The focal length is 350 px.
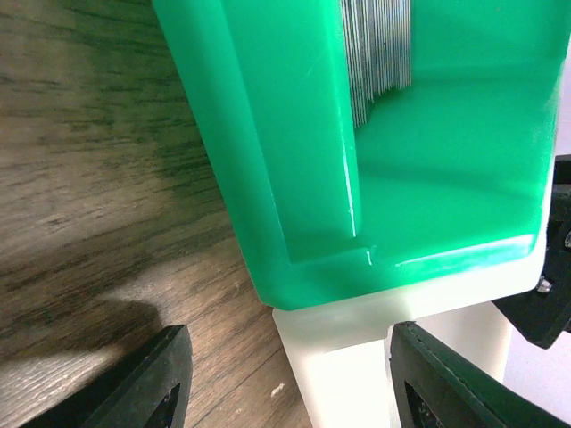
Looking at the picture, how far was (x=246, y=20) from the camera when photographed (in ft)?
0.180

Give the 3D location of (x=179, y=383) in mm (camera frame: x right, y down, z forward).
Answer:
(-27, 41, 86)

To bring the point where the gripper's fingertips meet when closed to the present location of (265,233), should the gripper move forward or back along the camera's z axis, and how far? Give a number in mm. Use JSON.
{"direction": "back", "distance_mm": 23}

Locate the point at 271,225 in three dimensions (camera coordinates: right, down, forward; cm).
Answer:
(-0.4, 0.2, 7.1)

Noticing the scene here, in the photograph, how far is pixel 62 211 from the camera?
0.231 feet

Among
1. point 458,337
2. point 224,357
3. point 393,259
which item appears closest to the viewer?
point 393,259

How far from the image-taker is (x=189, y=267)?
3.94 inches

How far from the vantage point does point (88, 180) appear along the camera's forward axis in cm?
7.4

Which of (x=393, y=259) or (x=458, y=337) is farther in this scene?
(x=458, y=337)

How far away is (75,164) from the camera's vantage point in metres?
0.071

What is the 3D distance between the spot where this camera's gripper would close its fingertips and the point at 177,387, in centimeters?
3.1

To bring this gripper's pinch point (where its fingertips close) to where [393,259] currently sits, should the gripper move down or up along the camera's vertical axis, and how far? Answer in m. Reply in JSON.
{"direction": "up", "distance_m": 0.025}

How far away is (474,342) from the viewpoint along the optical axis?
0.190 meters

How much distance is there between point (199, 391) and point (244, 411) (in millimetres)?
32

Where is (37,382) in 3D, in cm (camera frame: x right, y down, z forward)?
(-5.2, 3.4, 7.1)

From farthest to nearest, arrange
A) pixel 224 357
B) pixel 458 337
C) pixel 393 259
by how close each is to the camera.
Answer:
pixel 458 337, pixel 224 357, pixel 393 259

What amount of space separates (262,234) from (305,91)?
0.029 m

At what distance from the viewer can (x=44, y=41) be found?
6.3cm

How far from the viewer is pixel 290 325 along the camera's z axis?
9.3 cm

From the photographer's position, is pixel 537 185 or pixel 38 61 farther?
pixel 537 185

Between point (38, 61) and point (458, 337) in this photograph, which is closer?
point (38, 61)

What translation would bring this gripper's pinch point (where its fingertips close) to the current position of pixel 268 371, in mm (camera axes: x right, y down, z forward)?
(-9, 29, 48)

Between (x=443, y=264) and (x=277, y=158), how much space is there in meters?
0.049

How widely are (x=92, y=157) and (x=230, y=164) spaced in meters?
0.032

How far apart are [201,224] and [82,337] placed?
4.0cm

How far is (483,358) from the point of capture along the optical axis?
19.0 cm

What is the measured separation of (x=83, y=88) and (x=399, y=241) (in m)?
0.076
